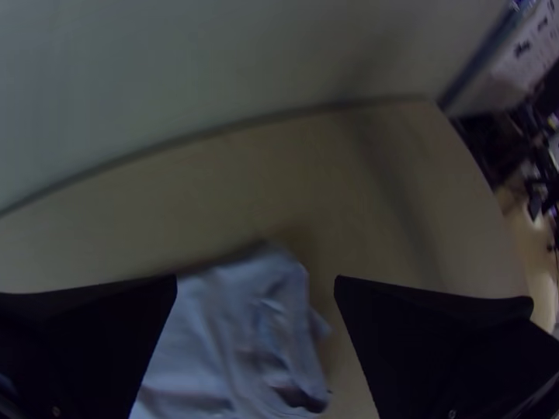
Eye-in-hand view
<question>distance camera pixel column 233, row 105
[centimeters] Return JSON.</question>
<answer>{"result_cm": 40.7}</answer>
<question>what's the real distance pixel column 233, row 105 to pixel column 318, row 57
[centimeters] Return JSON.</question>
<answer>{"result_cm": 16.2}</answer>
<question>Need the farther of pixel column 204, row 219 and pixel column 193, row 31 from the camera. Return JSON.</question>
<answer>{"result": "pixel column 204, row 219"}</answer>
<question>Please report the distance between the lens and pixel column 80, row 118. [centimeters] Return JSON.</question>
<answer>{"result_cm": 27.0}</answer>
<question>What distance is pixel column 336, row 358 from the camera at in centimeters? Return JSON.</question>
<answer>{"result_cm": 32.3}</answer>
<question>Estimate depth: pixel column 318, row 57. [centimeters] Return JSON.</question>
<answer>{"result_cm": 38.1}</answer>
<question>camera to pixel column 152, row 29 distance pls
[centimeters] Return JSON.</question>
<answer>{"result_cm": 22.2}</answer>
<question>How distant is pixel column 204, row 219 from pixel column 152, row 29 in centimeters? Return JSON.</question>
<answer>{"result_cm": 25.8}</answer>
